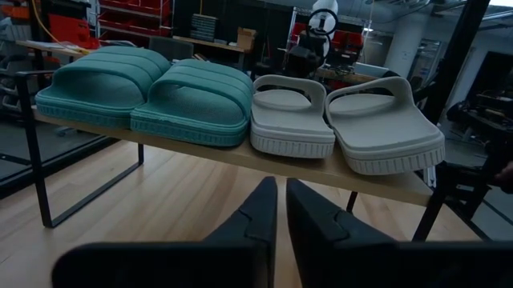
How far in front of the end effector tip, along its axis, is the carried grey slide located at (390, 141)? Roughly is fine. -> Roughly 4 in.
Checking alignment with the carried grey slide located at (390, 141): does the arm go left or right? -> Right, I think.
